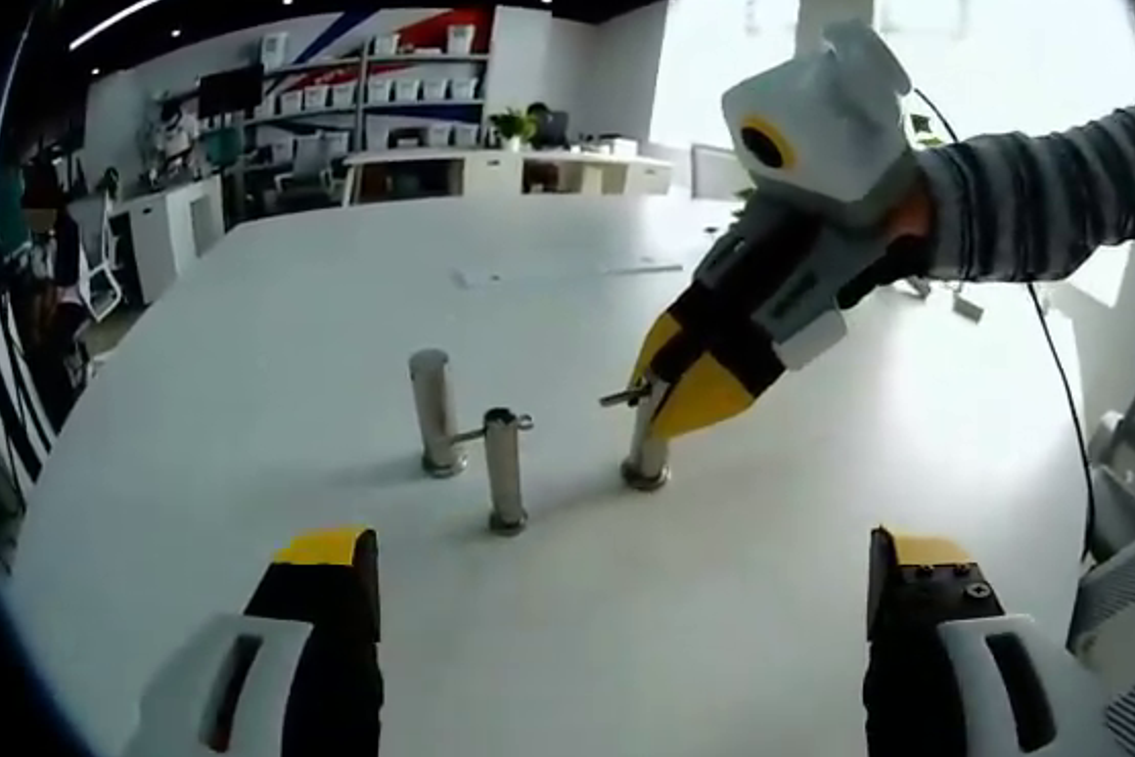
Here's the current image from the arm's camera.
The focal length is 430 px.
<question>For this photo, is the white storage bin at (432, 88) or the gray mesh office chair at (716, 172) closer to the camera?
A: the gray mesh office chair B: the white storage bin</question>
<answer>A</answer>
